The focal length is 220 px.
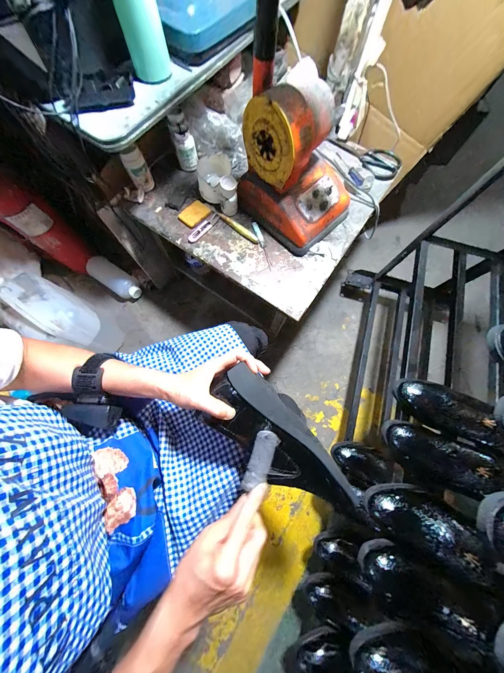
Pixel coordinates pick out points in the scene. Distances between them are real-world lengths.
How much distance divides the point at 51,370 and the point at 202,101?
2.258ft

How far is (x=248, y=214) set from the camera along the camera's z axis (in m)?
0.561

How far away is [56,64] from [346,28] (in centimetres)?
56.7

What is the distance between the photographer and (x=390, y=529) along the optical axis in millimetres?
436

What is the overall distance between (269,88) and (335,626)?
44.74 inches

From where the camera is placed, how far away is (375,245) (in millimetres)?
1057

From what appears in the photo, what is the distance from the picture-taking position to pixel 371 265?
992mm

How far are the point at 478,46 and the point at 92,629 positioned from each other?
3.579ft

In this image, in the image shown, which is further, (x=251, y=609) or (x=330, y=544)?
(x=251, y=609)

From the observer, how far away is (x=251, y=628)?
66.3 centimetres

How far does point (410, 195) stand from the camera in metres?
1.042

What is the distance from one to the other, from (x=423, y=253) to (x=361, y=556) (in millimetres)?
696

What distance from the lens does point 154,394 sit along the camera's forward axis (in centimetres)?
30.4

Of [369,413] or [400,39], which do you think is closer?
[400,39]

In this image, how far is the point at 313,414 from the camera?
827mm

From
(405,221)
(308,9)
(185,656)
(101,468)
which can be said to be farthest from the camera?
(405,221)

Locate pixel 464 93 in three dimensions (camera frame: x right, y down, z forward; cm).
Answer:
(50.1, -57.2, 52.5)

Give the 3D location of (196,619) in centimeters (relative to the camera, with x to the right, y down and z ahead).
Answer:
(-5.5, 27.6, 21.8)

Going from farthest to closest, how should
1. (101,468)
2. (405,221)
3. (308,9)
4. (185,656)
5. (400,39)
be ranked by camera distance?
1. (405,221)
2. (185,656)
3. (308,9)
4. (400,39)
5. (101,468)

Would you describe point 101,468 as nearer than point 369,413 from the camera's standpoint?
Yes

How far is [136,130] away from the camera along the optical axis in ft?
1.307

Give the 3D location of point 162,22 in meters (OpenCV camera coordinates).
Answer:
(-0.154, -0.541, 0.384)

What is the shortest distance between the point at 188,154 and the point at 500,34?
672 millimetres
